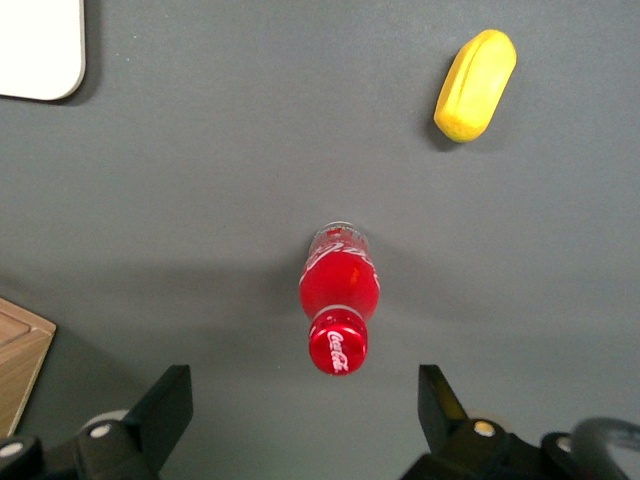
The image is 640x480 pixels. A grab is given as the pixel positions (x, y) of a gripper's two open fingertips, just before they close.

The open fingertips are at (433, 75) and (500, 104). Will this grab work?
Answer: Yes

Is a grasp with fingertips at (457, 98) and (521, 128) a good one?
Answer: No

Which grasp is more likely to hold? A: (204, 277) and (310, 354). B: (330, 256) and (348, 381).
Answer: B

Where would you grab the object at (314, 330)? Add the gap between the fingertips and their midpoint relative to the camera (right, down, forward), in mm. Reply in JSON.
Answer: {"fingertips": [[290, 308], [384, 307]], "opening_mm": 48, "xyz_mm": [6, 34, 196]}

